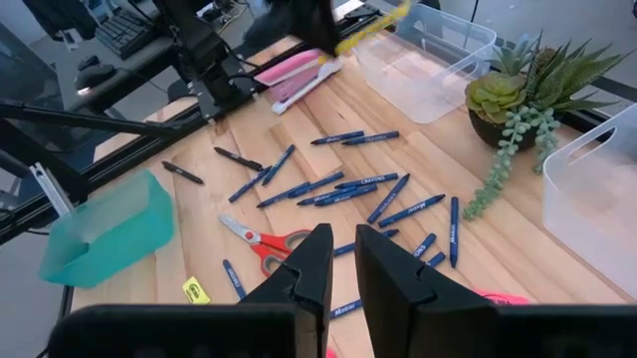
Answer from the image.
Which of point (283,43) or point (199,183) is the shorter distance from the camera? Reply in plain English.
Answer:
Point (199,183).
At what distance from the camera does point (479,33) appear? Reply in plain English.
Answer:
I'd say 44.7 cm.
Between point (179,301) and point (178,157), which is at greater depth? Reply in plain English.
Answer:
Point (178,157) is more distant.
